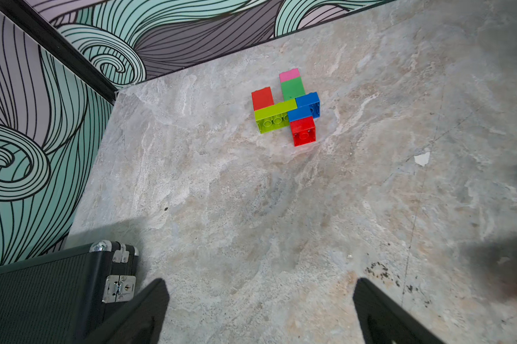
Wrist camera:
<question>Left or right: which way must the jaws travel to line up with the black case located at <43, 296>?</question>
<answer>Left, judging by the image.</answer>
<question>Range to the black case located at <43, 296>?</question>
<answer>The camera is 229 millimeters from the black case located at <43, 296>.</answer>
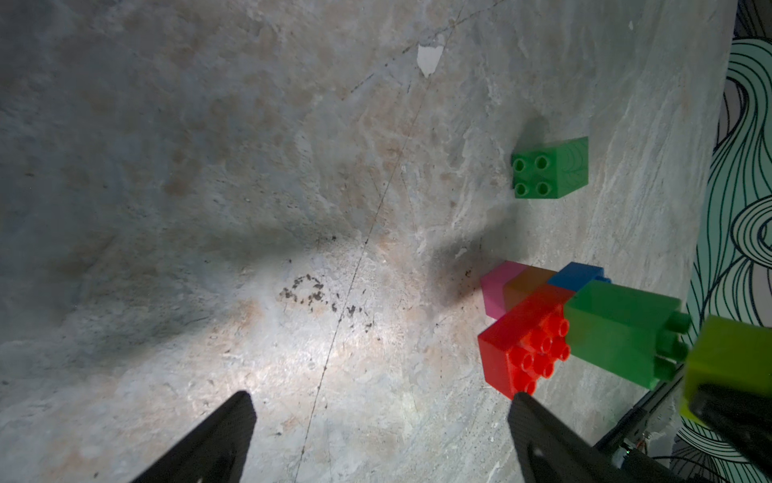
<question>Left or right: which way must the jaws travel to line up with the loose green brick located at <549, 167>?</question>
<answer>Right, judging by the image.</answer>
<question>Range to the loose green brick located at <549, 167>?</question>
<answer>The camera is 180 millimeters from the loose green brick located at <549, 167>.</answer>
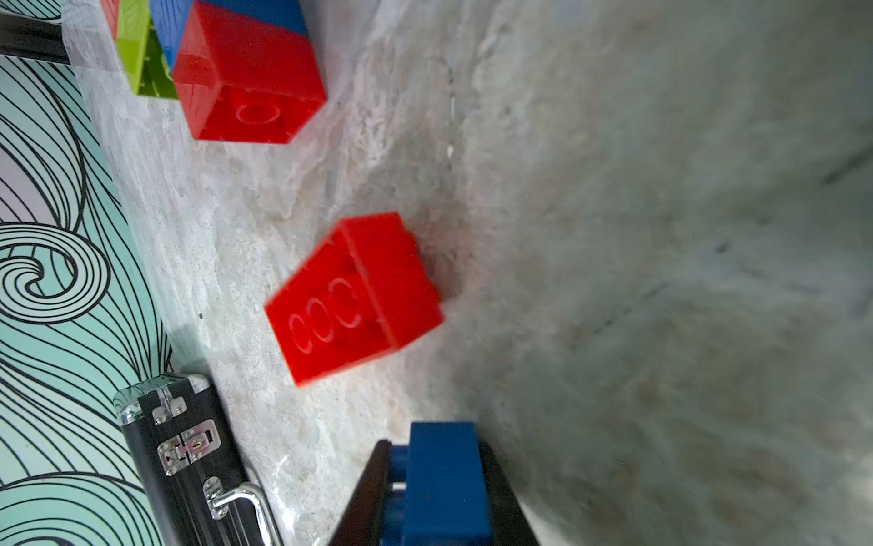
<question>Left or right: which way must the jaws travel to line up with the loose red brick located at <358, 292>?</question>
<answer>Left, judging by the image.</answer>
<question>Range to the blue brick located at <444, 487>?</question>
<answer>The camera is 72 millimeters from the blue brick located at <444, 487>.</answer>
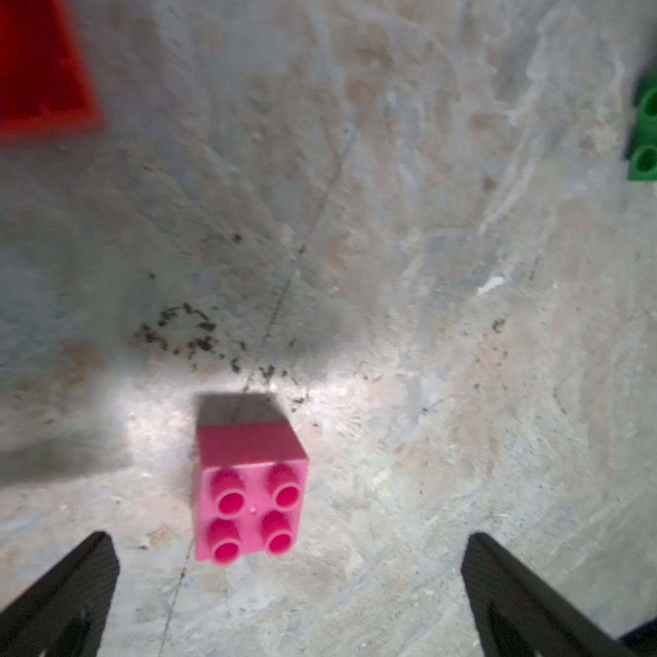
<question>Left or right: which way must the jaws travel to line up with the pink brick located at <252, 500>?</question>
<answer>Left, judging by the image.</answer>
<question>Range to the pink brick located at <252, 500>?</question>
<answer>The camera is 109 millimeters from the pink brick located at <252, 500>.</answer>
